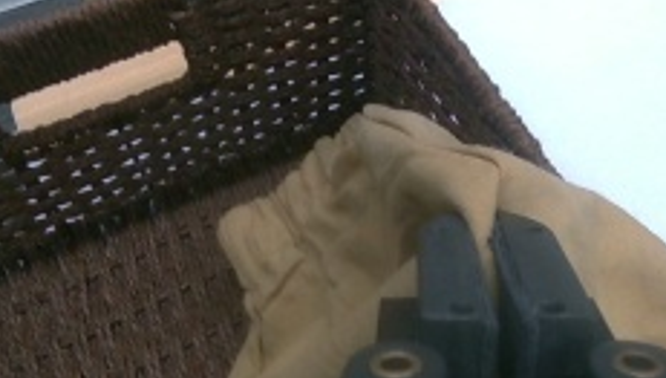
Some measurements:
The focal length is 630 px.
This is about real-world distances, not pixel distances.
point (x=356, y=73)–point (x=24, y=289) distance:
19.4 centimeters
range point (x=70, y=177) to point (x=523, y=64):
26.1 centimeters
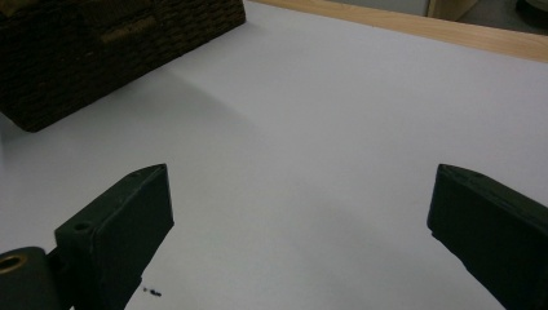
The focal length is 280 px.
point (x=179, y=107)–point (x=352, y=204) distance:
23.9 centimeters
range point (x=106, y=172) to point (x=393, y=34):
38.4 centimeters
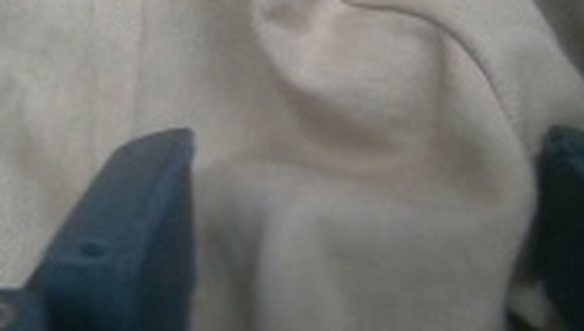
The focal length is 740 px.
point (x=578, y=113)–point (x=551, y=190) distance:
1.0 centimeters
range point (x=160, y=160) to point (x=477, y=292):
3.9 centimeters
